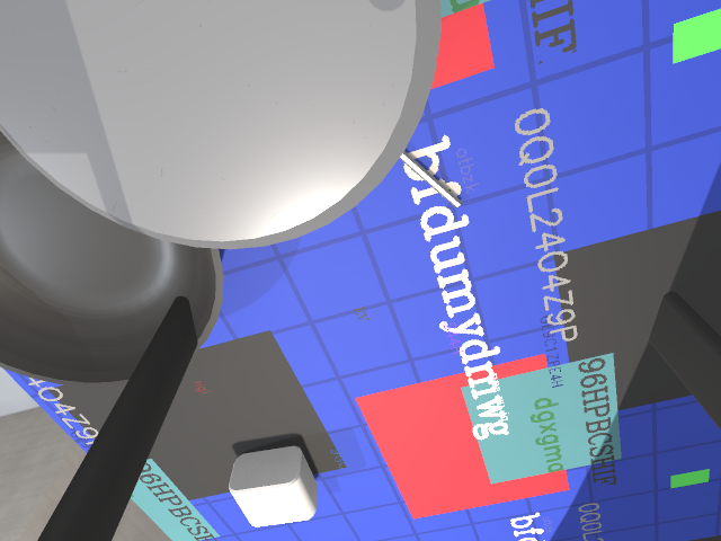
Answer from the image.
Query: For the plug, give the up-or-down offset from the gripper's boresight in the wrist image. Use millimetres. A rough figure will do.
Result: In the wrist camera image, the vertical offset of the plug from the gripper's pointing line is 166 mm down.
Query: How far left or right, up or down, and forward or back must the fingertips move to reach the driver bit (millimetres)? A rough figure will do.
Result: The hand-frame displacement from the fingertips to the driver bit is 13 mm to the right, 1 mm up and 92 mm forward.
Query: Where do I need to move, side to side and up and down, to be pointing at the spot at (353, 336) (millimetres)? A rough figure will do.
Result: Lining the jaws up with the spot at (353, 336) requires a translation of 18 mm to the left and 81 mm down.
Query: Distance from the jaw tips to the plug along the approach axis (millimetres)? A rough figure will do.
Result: To be level with the plug, the gripper must still advance 79 mm.
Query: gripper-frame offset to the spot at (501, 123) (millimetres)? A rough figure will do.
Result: Seen from the gripper's frame, the fingertips reach the spot at (501, 123) by moving 38 mm to the right, 22 mm up and 93 mm forward.
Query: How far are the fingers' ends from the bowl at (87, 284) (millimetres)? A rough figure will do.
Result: The distance from the fingertips to the bowl is 171 mm.
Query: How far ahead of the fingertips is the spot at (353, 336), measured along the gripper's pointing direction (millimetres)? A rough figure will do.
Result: Along the tool axis, the spot at (353, 336) sits beyond the tool tip by 99 mm.
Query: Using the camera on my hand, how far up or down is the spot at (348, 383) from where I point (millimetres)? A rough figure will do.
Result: The vertical component of the spot at (348, 383)'s offset from the gripper axis, in the wrist image, is 113 mm down.
